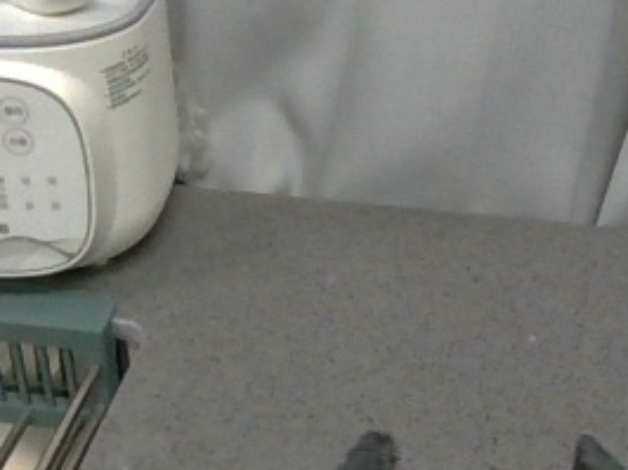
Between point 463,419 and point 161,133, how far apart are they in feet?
0.912

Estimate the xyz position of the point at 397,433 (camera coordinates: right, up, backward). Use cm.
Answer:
(4.6, -10.9, -51.1)

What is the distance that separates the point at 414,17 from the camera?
0.659 metres

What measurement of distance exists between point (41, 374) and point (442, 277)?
27.2 centimetres

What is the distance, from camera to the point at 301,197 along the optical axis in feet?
2.408

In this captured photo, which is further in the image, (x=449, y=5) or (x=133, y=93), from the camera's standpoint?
(x=449, y=5)

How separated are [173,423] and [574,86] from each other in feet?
1.195

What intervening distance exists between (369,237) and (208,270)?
12.2 centimetres

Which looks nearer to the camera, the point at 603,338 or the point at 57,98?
the point at 57,98

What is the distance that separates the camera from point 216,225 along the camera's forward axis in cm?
69.5

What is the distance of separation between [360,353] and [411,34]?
235 millimetres

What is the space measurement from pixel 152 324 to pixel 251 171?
210 mm

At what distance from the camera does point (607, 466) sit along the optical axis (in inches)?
3.46

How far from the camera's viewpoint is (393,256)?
668 millimetres

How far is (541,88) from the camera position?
0.665 m

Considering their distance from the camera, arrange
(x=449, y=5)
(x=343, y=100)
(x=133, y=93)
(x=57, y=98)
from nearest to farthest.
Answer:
(x=57, y=98)
(x=133, y=93)
(x=449, y=5)
(x=343, y=100)

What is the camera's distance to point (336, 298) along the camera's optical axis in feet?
2.034

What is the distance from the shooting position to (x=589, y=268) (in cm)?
66.1

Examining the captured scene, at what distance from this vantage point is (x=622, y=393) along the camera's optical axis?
0.545 m

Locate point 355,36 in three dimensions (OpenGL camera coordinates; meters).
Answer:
(0.031, 0.143, -0.691)

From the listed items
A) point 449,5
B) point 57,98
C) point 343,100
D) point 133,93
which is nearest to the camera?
point 57,98

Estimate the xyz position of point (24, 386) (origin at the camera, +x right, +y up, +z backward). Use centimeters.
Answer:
(-18.5, -9.8, -61.5)

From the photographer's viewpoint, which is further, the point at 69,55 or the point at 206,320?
the point at 206,320
